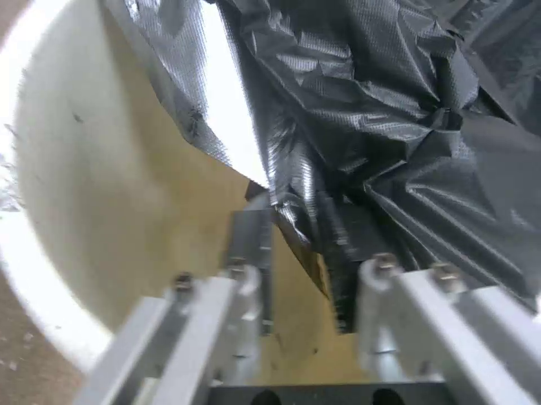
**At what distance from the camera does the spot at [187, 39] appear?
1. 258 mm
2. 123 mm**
2.

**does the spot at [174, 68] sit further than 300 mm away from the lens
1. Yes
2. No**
2.

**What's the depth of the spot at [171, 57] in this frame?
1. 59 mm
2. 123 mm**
2.

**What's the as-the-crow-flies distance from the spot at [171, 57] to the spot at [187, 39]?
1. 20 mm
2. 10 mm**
2.

